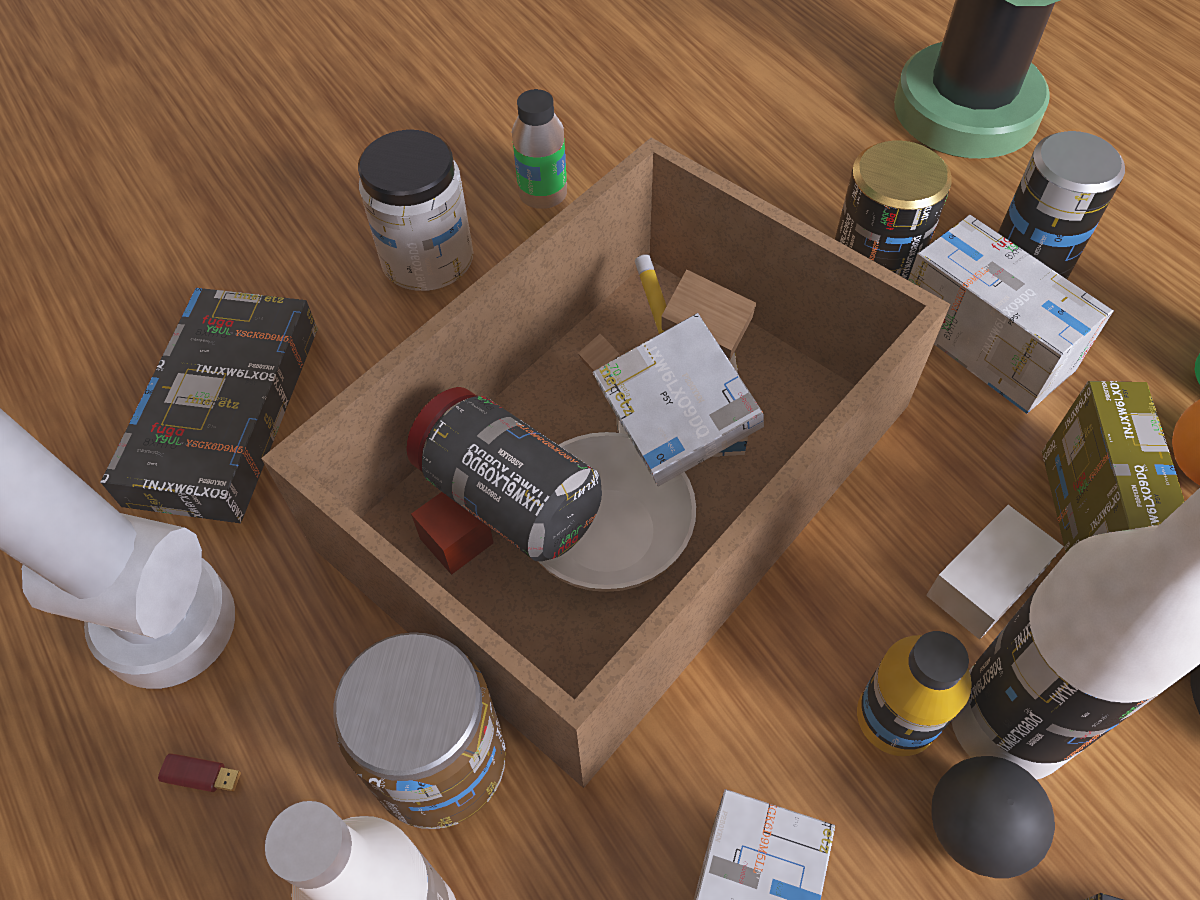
Range to the ball at pixel (993,817), in inches? A rough figure will do.
=> ~22 inches
Range to the bottle at pixel (348,858), in inches? A rough figure will do.
=> ~16 inches
Range to the block at pixel (993,571), in inches? A rough figure will do.
=> ~26 inches
